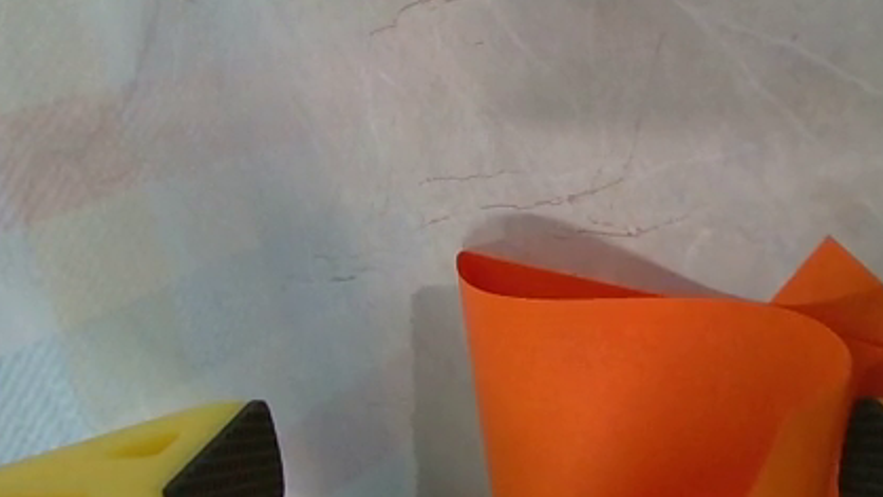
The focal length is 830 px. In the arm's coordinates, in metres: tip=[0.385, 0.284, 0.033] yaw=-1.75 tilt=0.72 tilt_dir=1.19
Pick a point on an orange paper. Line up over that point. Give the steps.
Orange paper: pixel (666, 430)
Going straight down, the gripper lands at: (662, 361)
Offset right in the image: about 0.002 m
Offset up in the image: about -0.010 m
Image right, in the arm's axes = (cos(yaw), sin(yaw)) = (cos(-1.75), sin(-1.75)) = (-0.178, -0.984)
Image up, in the arm's axes = (-sin(yaw), cos(yaw)) = (0.984, -0.178)
Move = offset right * image right + offset up * image up = 0.002 * (-0.178, -0.984) + (-0.010) * (0.984, -0.178) = (-0.010, 0.000) m
New position = tip + move = (0.385, 0.284) + (-0.010, 0.000) = (0.375, 0.284) m
Length of the move = sqrt((-0.010)^2 + 0.000^2) = 0.010 m
Already lined up (within 0.02 m)? 0.010 < 0.02, so yes
